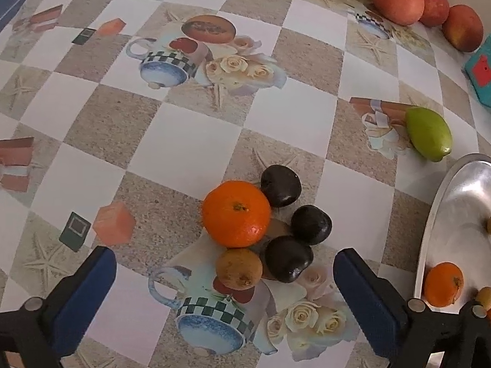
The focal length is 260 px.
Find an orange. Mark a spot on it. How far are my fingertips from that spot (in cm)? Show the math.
Where the fingertips would meet: pixel (222, 239), depth: about 13.1 cm
Orange: pixel (235, 210), depth: about 13.8 cm
Ahead = object depth - fingertip depth = 13.8 - 13.1 = 0.7 cm
Right of the fingertips: about 0.7 cm
Down from the fingertips: about -1.4 cm
Straight-line distance = sqrt(ahead^2 + right^2 + down^2) = sqrt(0.7^2 + 0.7^2 + (-1.4)^2) = 1.7 cm
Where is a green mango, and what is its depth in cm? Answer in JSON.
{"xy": [430, 134], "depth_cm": 16.3}
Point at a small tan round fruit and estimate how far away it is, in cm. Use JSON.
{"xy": [238, 266], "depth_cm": 13.8}
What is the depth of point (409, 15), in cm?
21.7
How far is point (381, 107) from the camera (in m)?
0.201
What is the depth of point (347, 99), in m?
0.201
